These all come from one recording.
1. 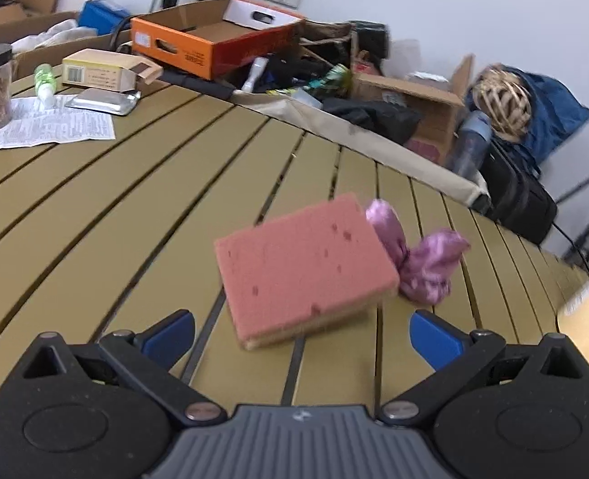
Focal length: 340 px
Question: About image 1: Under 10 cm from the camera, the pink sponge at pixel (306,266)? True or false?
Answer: false

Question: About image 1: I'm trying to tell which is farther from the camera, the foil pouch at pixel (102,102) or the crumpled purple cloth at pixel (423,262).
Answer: the foil pouch

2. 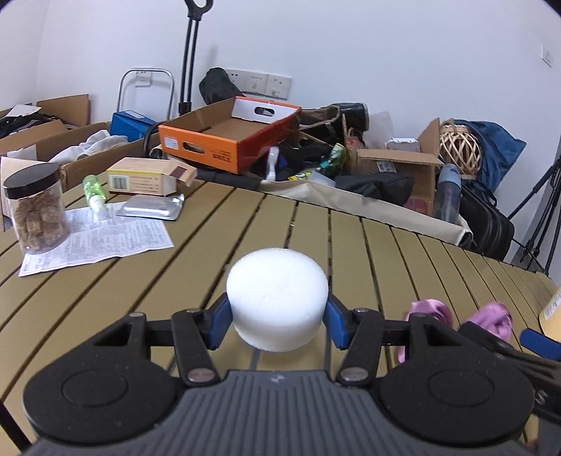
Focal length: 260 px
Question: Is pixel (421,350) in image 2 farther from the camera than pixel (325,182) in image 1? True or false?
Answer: false

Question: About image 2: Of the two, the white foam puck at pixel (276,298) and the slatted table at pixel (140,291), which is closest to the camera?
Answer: the white foam puck

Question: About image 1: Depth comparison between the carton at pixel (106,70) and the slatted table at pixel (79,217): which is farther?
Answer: the carton

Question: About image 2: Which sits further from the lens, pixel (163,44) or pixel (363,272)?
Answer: pixel (163,44)

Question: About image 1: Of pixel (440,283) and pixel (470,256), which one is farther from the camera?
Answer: pixel (470,256)

